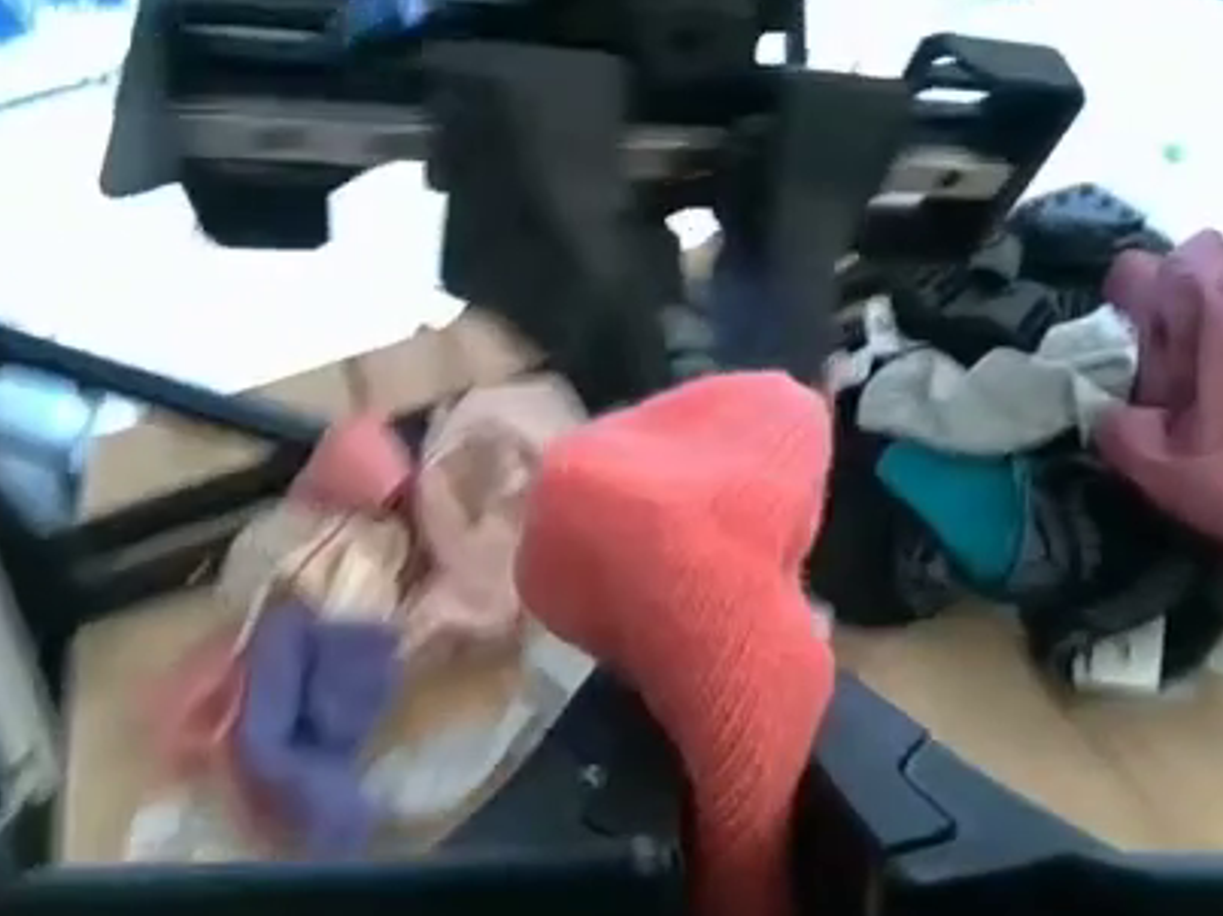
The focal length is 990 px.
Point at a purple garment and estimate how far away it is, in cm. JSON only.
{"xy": [323, 665], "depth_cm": 47.0}
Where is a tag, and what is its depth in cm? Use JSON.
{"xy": [1118, 668], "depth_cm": 43.5}
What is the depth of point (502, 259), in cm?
17.9
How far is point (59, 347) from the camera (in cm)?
47.5
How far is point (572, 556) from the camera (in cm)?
8.9
